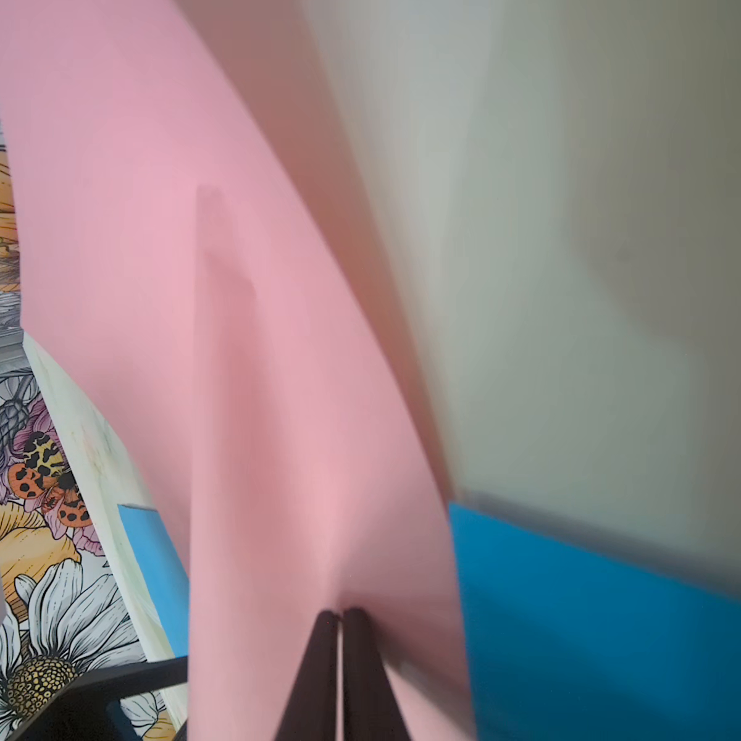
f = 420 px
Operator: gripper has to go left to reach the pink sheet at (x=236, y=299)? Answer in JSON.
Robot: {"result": true}
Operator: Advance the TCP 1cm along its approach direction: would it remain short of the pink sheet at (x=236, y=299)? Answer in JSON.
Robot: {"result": true}
